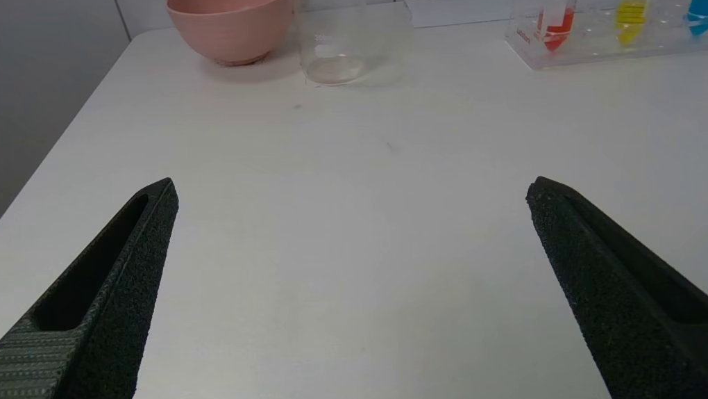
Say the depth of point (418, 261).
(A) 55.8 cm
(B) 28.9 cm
(B) 28.9 cm

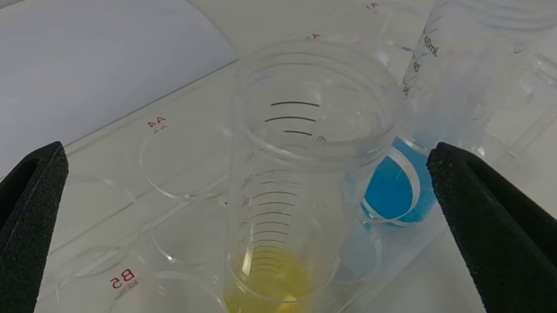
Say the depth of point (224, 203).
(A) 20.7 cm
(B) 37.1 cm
(A) 20.7 cm

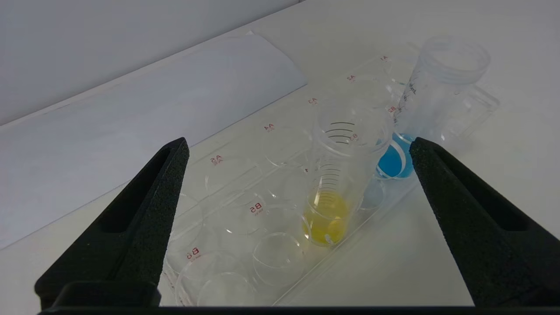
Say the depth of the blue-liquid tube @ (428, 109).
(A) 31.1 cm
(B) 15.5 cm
(B) 15.5 cm

